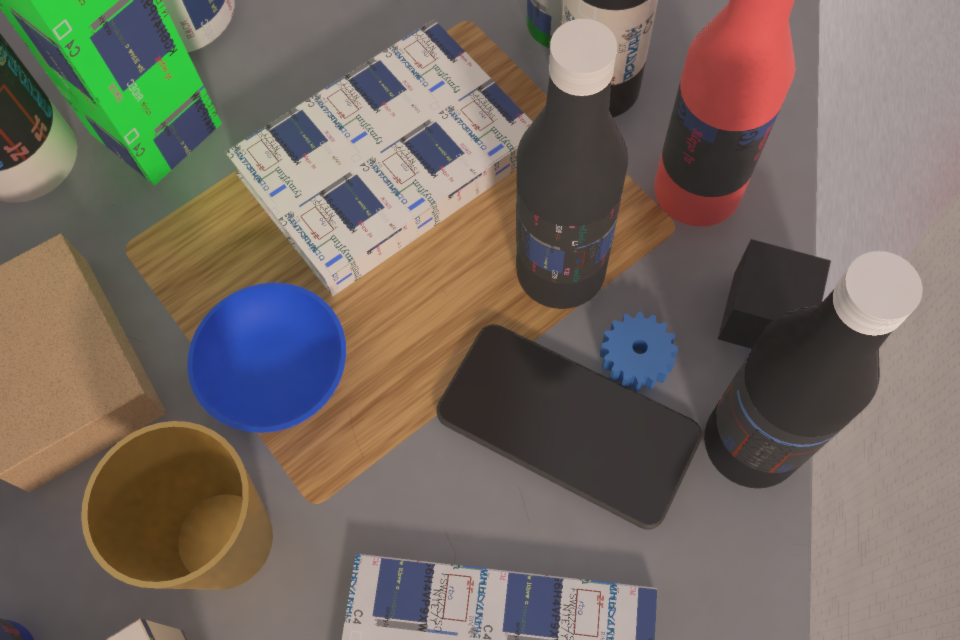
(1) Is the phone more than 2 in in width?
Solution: yes
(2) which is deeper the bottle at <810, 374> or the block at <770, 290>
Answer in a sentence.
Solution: The block, it's more distant.
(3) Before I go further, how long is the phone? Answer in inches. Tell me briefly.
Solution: About 6.0 in.
